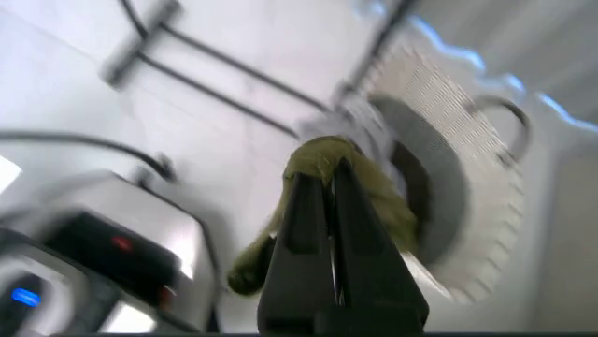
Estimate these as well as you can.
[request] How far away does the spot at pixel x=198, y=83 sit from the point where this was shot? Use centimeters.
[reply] 107.0 cm.
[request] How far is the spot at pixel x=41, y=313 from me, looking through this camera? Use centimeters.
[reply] 43.7 cm.
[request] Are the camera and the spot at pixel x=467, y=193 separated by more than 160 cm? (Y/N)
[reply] N.
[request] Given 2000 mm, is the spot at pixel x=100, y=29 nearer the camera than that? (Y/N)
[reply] Y.
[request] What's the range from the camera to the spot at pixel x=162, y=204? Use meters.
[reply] 0.704 m.
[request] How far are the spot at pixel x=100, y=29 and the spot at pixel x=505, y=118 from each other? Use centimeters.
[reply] 159.3 cm.
